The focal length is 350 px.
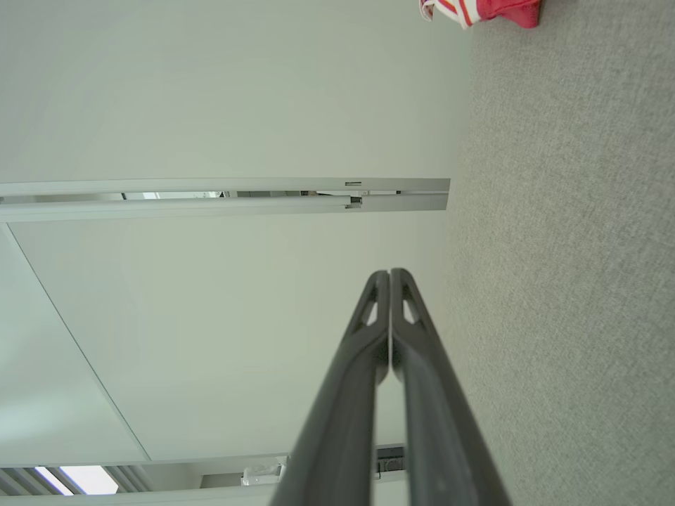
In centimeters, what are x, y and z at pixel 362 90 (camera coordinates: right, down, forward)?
(4.7, -31.2, 66.1)

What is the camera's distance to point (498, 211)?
26.8cm

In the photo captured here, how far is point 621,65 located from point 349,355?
183mm

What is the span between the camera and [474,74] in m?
0.33

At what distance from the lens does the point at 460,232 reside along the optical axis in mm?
368

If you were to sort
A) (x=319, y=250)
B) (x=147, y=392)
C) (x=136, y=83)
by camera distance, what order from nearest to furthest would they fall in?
(x=136, y=83)
(x=319, y=250)
(x=147, y=392)

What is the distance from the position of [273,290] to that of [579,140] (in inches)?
32.02

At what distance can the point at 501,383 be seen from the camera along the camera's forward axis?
10.51 inches

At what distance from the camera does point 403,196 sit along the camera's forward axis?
0.77 m

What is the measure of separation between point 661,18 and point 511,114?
12.7 centimetres

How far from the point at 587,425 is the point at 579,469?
0.095 feet

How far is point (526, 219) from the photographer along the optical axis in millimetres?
227

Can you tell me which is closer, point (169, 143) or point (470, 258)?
point (470, 258)

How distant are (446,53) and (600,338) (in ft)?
2.04

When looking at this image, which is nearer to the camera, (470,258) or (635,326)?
(635,326)

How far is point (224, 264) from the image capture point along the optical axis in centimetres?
87.5

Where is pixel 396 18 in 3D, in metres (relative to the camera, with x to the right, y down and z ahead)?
(0.103, -0.414, 0.595)

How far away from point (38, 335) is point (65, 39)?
763 mm

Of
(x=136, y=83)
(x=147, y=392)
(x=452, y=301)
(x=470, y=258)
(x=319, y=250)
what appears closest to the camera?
(x=470, y=258)

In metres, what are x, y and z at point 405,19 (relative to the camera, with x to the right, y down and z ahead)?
(0.118, -0.414, 0.595)

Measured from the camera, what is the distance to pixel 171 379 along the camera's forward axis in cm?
109.4

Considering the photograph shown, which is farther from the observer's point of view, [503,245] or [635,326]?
[503,245]

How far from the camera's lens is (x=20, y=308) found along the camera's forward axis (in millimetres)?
940
